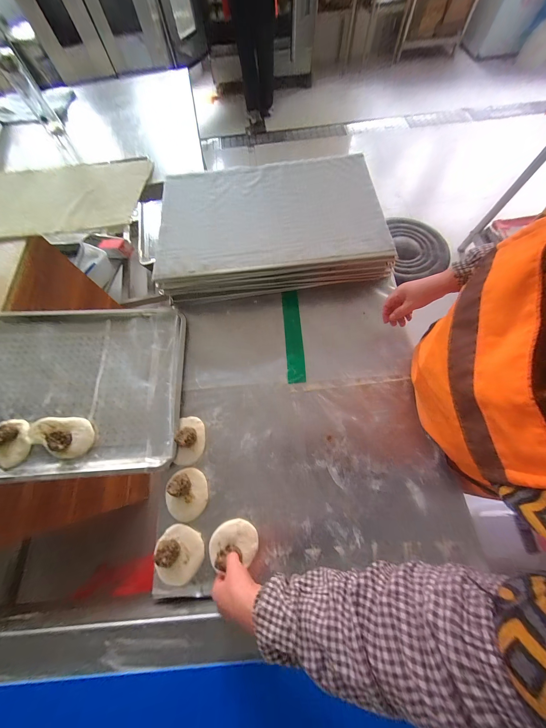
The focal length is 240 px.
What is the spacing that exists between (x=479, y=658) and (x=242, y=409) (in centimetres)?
44.5

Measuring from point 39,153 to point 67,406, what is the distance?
148.7 centimetres

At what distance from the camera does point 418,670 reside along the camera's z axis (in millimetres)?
192

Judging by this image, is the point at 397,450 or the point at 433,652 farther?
the point at 397,450

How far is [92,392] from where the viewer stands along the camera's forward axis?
0.558 metres

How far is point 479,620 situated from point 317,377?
0.420 m

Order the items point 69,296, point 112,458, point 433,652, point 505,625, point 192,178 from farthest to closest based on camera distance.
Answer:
1. point 69,296
2. point 192,178
3. point 112,458
4. point 433,652
5. point 505,625

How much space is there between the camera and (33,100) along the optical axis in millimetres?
904

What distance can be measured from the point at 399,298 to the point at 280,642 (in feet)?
1.850

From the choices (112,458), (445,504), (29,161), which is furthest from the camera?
(29,161)

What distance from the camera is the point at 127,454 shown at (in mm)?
508

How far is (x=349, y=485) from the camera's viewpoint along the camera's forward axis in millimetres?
476

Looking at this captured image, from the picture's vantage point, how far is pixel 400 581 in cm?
24.0

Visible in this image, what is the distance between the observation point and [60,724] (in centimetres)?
42.1

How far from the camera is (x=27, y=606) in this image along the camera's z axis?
1.579 ft

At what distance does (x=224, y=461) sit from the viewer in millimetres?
503

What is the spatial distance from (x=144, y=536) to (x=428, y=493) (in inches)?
59.78

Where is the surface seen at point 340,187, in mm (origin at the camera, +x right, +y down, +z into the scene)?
(197, -513, 684)

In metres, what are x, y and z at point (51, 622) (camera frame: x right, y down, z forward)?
(-0.380, 0.445, 0.406)

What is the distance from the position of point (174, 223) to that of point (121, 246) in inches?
42.62

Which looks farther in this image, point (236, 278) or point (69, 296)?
point (69, 296)

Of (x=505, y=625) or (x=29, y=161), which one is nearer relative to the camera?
(x=505, y=625)

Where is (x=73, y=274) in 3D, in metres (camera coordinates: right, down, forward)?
(-0.743, -0.333, 0.878)
